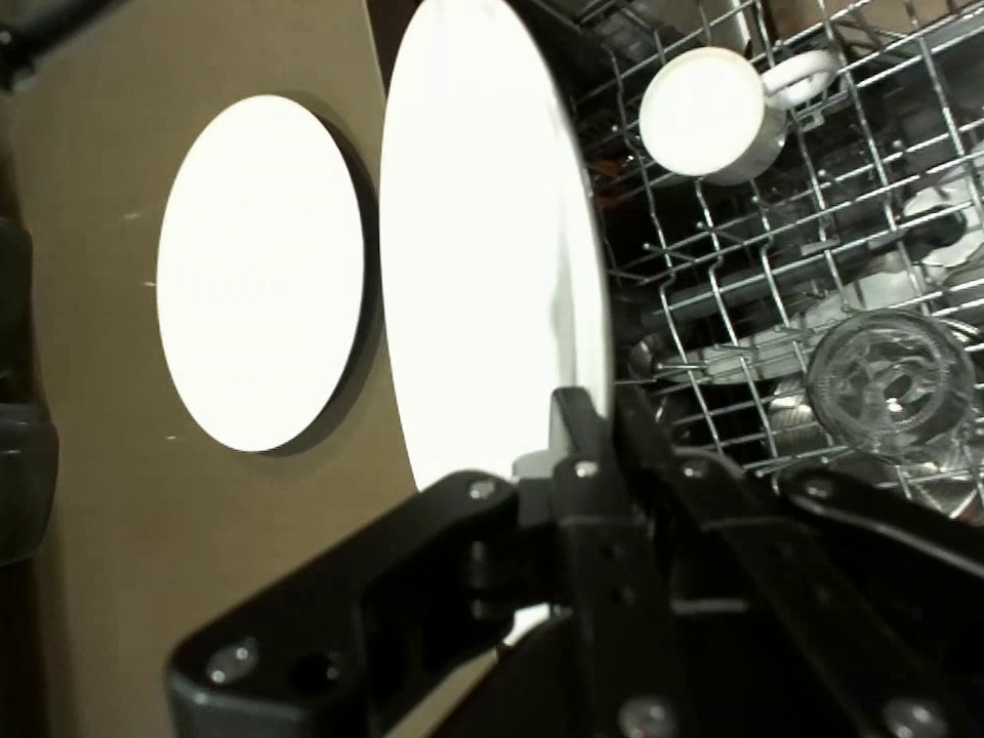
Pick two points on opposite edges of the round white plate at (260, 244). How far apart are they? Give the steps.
Actual span ≈ 20.0 cm
Opposite edges: (249, 450), (271, 97)
Apparent span = √((271 − 249)² + (450 − 97)²) = 354 px
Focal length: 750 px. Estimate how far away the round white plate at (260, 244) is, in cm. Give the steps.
Distance = focal length × actual span ÷ apparent span = 750 × 20.0 ÷ 354 = 42.4 cm
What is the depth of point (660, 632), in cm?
8.2
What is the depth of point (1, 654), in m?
0.720
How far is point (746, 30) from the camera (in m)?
0.582
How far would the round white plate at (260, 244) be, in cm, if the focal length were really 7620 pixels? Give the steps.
Distance = focal length × actual span ÷ apparent span = 7620 × 20.0 ÷ 354 = 430.5 cm
